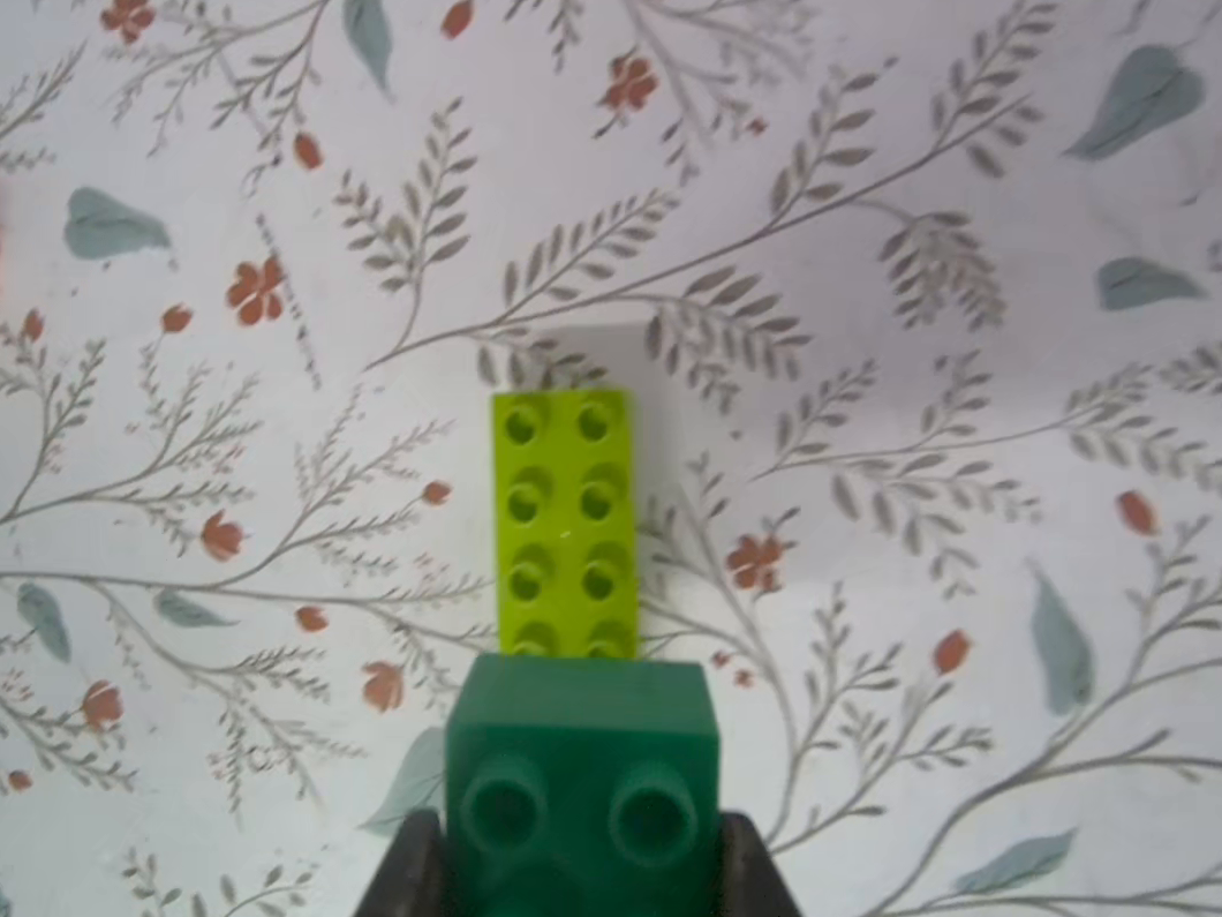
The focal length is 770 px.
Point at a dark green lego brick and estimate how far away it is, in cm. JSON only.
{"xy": [583, 745], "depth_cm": 8.2}
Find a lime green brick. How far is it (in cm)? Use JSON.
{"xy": [568, 601], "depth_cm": 17.3}
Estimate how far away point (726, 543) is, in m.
0.19
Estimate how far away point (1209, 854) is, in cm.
17.4
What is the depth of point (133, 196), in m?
0.21
